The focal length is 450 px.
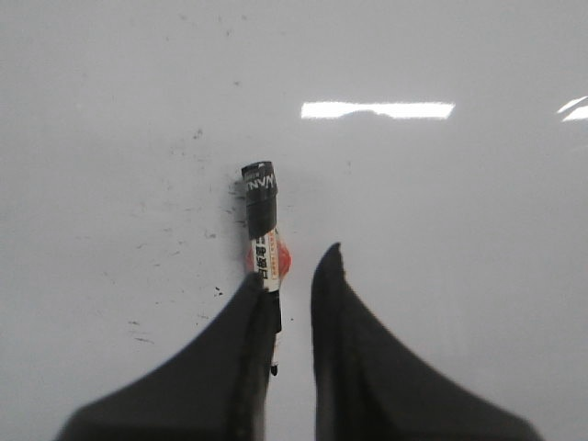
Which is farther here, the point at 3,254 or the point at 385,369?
the point at 3,254

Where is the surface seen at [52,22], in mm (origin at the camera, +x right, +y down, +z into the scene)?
(-152, -111, 285)

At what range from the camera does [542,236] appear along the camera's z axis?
31.9cm

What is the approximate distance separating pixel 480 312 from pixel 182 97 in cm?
25.6

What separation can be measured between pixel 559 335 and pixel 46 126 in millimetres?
384

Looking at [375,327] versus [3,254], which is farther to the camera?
[3,254]

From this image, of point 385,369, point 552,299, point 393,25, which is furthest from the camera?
point 552,299

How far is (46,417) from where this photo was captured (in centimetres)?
32.4

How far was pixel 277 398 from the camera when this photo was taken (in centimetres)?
32.8

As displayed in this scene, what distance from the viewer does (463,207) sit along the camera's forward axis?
31.4 cm

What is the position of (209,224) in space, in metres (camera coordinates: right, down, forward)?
(-0.059, 0.017, 0.309)

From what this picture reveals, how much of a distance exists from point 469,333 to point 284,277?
14.1cm

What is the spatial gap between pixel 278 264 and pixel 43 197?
163 mm

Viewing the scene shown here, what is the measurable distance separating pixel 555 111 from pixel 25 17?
34.9 cm

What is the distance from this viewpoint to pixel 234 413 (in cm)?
6.2

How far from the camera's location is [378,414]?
0.216 ft

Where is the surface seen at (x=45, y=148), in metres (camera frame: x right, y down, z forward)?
(-0.163, -0.034, 0.297)

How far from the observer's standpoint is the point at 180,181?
11.96 inches

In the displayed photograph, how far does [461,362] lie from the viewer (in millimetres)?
330

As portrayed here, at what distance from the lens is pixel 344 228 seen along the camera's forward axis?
31.4 centimetres

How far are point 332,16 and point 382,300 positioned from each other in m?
0.196

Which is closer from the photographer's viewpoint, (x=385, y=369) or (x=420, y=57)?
(x=385, y=369)

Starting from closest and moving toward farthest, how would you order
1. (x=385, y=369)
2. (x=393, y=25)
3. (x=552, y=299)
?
(x=385, y=369)
(x=393, y=25)
(x=552, y=299)
